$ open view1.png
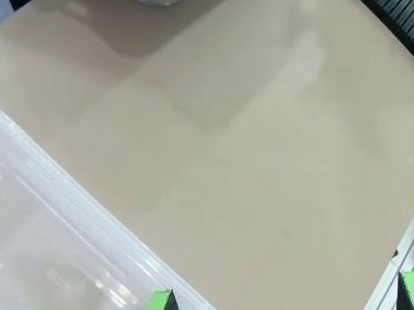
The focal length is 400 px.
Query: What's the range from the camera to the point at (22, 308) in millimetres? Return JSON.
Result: {"answer_mm": 364}
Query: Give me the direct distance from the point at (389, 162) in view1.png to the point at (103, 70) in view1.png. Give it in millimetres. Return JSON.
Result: {"answer_mm": 424}
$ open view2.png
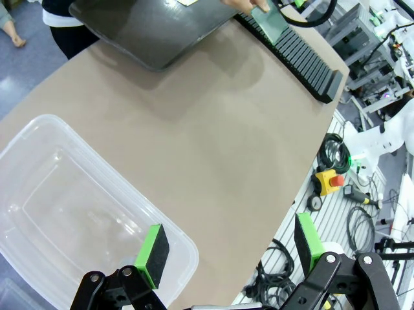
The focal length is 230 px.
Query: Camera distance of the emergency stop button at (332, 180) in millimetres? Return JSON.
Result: {"answer_mm": 709}
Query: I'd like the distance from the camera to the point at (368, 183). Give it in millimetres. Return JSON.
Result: {"answer_mm": 872}
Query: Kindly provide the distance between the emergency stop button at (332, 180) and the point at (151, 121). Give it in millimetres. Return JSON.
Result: {"answer_mm": 608}
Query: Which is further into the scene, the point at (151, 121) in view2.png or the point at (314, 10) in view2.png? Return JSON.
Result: {"answer": "point at (314, 10) in view2.png"}
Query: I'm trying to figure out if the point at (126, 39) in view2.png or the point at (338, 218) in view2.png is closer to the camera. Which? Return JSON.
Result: {"answer": "point at (126, 39) in view2.png"}
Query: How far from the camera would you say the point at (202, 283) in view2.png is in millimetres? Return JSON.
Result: {"answer_mm": 413}
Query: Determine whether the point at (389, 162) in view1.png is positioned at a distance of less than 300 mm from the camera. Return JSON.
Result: {"answer": false}
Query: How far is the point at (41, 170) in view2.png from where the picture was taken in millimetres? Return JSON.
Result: {"answer_mm": 353}
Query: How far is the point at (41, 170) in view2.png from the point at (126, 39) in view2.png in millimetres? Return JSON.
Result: {"answer_mm": 310}
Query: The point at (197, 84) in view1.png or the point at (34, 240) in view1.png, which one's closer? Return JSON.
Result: {"answer": "point at (34, 240) in view1.png"}
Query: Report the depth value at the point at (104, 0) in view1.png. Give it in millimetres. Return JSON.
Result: {"answer_mm": 500}
